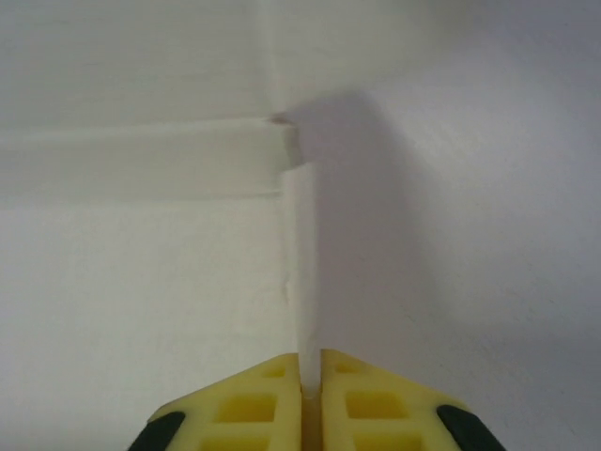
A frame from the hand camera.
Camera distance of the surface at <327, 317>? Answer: 10.7 centimeters.
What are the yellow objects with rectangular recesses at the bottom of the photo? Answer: Gripper fingers
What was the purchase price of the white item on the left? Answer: The photo cannot show that.
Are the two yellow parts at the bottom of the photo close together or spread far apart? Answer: Close together
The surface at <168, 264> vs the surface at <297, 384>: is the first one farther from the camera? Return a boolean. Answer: True
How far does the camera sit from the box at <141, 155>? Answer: 11.9 centimeters.
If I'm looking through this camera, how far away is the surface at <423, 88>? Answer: 10.4 centimeters.
